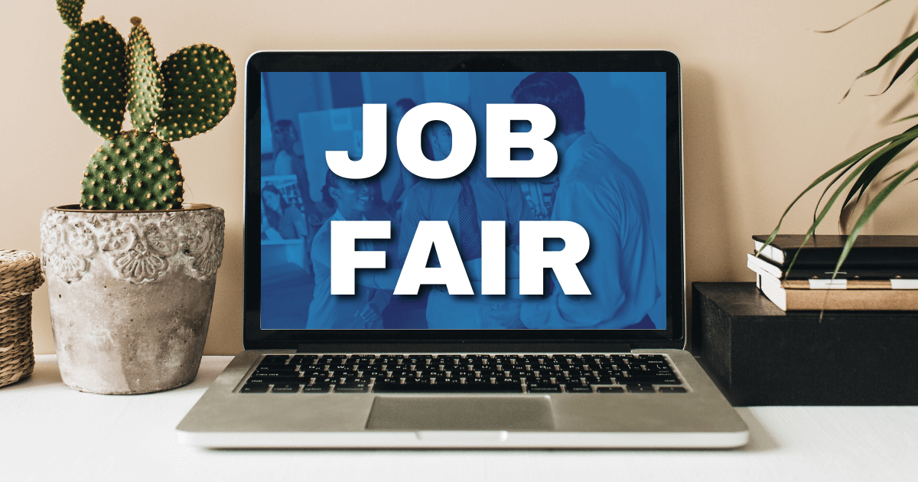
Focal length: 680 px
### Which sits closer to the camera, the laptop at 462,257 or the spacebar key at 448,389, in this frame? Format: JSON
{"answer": "spacebar key"}

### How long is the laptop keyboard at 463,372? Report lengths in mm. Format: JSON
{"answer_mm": 275}

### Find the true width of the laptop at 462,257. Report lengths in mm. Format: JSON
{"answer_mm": 325}

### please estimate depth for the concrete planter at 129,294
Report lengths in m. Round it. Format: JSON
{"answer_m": 0.43}

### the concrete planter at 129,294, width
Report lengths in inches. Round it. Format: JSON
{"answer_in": 5}

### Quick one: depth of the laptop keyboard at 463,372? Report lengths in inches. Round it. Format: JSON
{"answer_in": 17}

